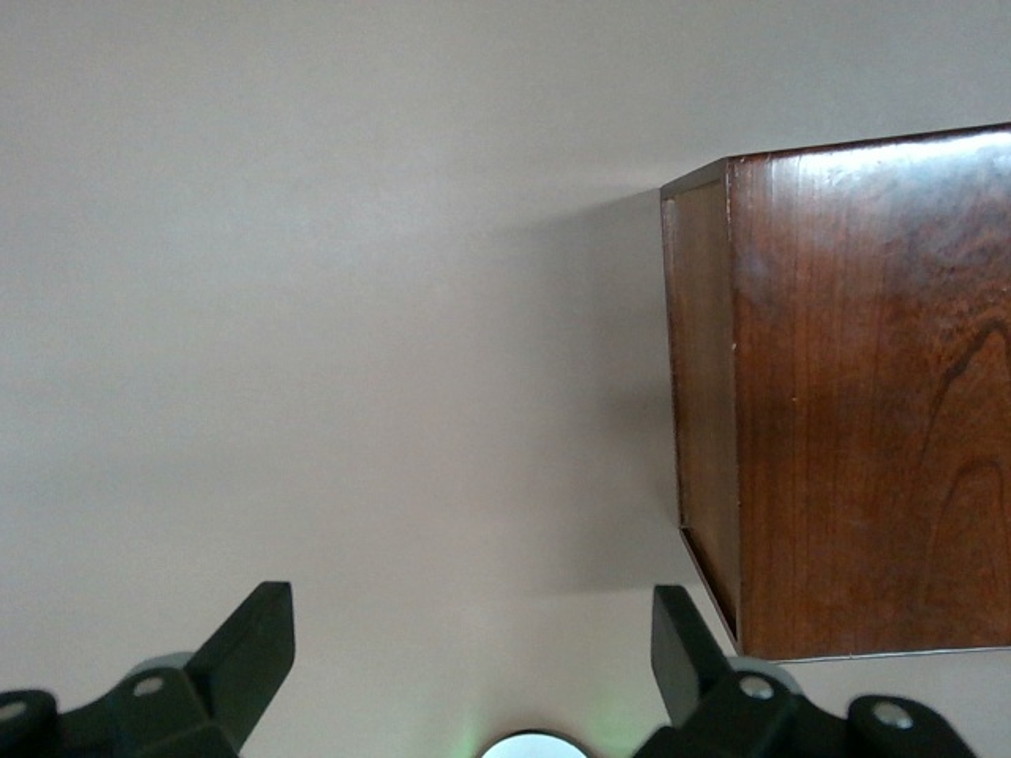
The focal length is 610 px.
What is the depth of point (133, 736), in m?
0.096
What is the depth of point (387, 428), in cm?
63.0
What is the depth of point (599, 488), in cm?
63.1
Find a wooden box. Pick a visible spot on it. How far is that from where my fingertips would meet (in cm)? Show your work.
Where the fingertips would meet: at (472, 617), depth: about 16.4 cm
Wooden box: at (838, 272), depth: about 36.7 cm
Forward = object depth - fingertip depth = 36.7 - 16.4 = 20.3 cm
Right of the fingertips: about 20.8 cm
Down from the fingertips: about -13.1 cm
Total distance = sqrt(forward^2 + right^2 + down^2) = sqrt(20.3^2 + 20.8^2 + (-13.1)^2) = 31.9 cm
